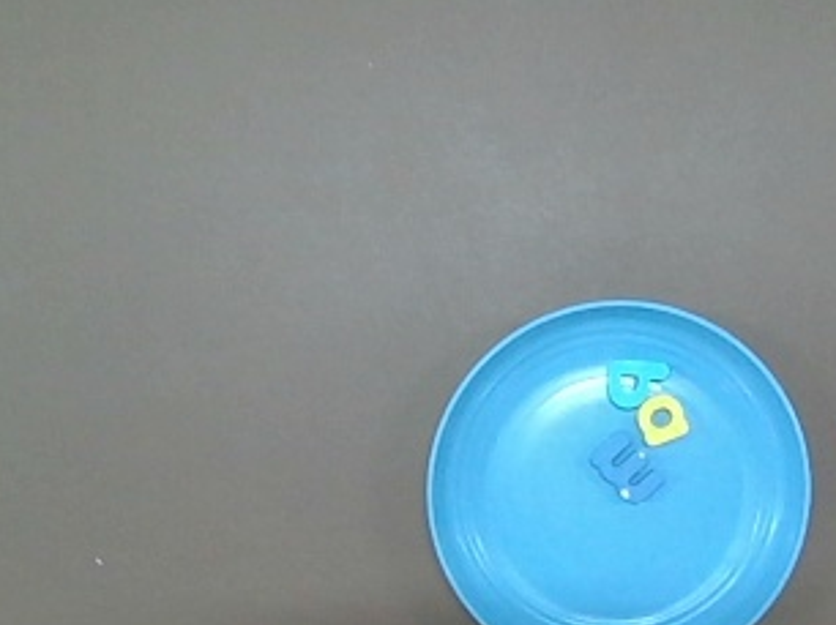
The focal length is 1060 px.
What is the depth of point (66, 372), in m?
0.564
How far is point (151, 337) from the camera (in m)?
0.562
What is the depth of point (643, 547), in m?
0.565
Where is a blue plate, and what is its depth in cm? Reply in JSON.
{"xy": [618, 555], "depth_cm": 56.5}
